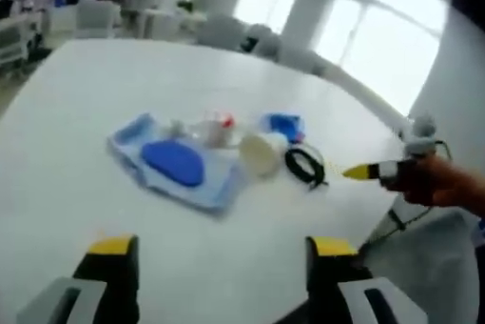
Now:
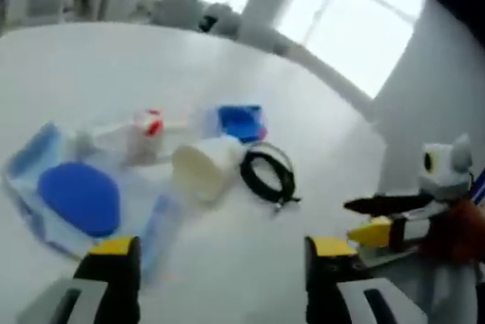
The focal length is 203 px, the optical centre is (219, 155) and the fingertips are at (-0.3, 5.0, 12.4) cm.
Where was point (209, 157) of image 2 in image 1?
[269, 143]
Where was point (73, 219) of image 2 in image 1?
[171, 174]
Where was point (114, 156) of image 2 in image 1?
[197, 140]
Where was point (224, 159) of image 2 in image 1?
[276, 148]
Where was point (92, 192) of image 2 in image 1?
[185, 159]
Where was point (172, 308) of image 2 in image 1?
[236, 238]
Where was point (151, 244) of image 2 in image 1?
[226, 193]
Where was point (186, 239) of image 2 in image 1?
[247, 197]
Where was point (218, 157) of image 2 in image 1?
[273, 144]
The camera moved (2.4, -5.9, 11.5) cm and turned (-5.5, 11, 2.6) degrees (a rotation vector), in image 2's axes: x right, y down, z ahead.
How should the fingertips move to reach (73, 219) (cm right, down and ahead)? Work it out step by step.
In image 1: (171, 174)
Lens distortion: too large to triangulate
Estimated depth ≈ 15.6 cm
Right of the camera ≈ -14.5 cm
Down from the camera ≈ 6.4 cm
From the fingertips = (right, down, depth) − fingertips = (-14.5, 6.4, 15.6) − (-0.3, 5.0, 12.4) = (-14.2, 1.4, 3.2) cm
Is that point where the fingertips would close? no
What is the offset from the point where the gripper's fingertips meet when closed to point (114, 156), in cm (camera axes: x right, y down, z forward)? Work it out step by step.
In image 1: (197, 140)
Lens distortion: too large to triangulate
Estimated depth ≈ 23.1 cm
Right of the camera ≈ -13.2 cm
Down from the camera ≈ 0.2 cm
From the fingertips = (right, down, depth) − fingertips = (-13.2, 0.2, 23.1) − (-0.3, 5.0, 12.4) = (-12.9, -4.8, 10.7) cm
Is that point where the fingertips would close? no
